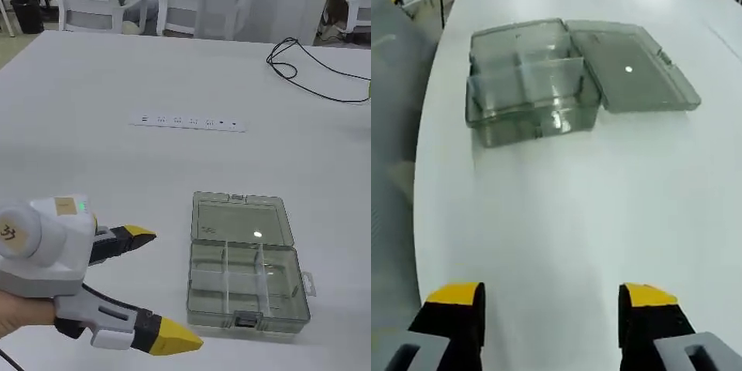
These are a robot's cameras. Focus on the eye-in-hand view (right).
Relative to the box at (524, 89), how far back does the spot at (580, 17) sit?
[A] 10.0 cm
[B] 18.8 cm

[A] 10.0 cm

Need depth of the spot at (529, 218) from the camera.
[A] 31.7 cm
[B] 18.2 cm
[C] 6.0 cm
[D] 10.5 cm

[B] 18.2 cm

Estimate the distance from the camera to the spot at (573, 127).
[A] 20.1 cm
[B] 32.4 cm
[C] 52.0 cm
[D] 12.5 cm

[A] 20.1 cm

Need to know if the spot at (583, 324) is further from the camera than the spot at (669, 197).
[A] Yes
[B] No

[B] No

What's the range from the camera to the spot at (618, 254)?
[A] 16.9 cm
[B] 6.9 cm
[C] 10.8 cm
[D] 26.6 cm

[A] 16.9 cm

Tell me the distance from the viewpoint to the spot at (722, 239).
[A] 16.9 cm
[B] 5.3 cm
[C] 9.5 cm
[D] 3.0 cm

[A] 16.9 cm

how far between the box at (524, 89) and the spot at (573, 127)
[A] 3.8 cm
[B] 6.4 cm

[B] 6.4 cm

